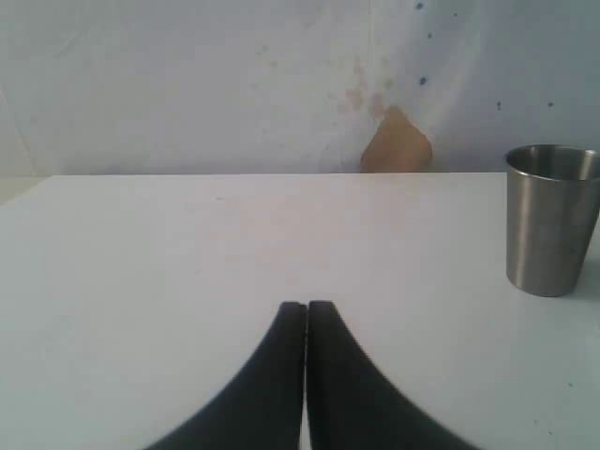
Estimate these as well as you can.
Give me the range from the camera to the steel tumbler at 551,219.
=> approx. 389 millimeters
I want to know how far the steel tumbler at 551,219 is from point 139,309.
=> approx. 376 millimeters
How far from the camera would you say point 414,316 is?
=> approx. 414 millimeters
